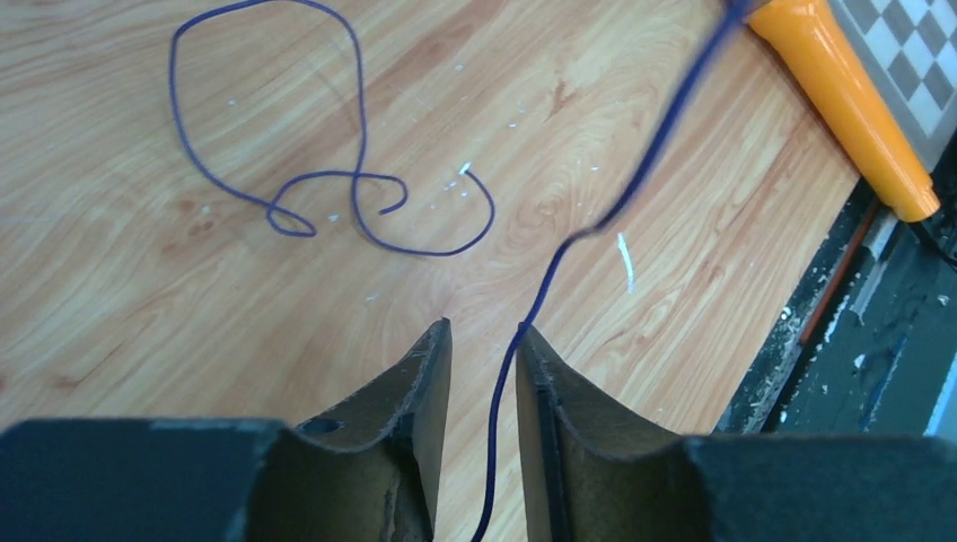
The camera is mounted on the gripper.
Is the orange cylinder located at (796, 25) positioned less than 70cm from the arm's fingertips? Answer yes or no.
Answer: Yes.
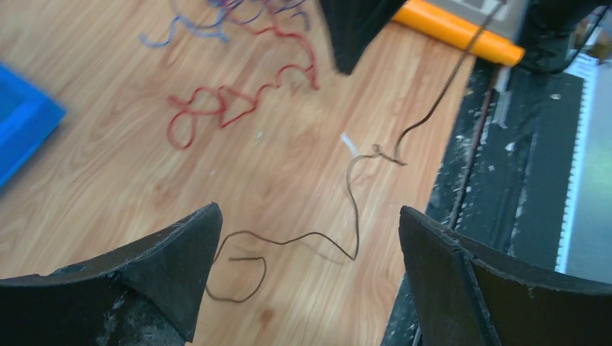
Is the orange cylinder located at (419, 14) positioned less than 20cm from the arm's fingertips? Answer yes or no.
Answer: No.
